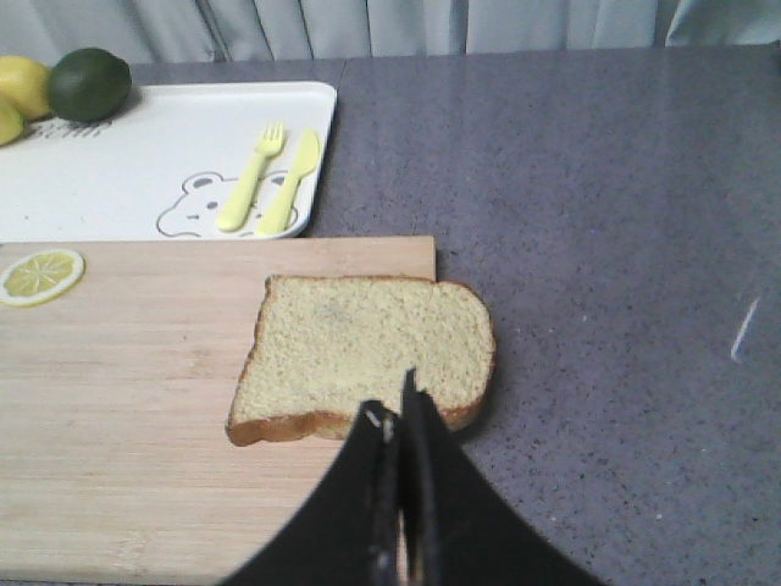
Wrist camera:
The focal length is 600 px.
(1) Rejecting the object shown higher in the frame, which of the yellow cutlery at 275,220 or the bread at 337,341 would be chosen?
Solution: the bread
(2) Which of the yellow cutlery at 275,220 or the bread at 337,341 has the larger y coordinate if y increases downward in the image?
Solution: the bread
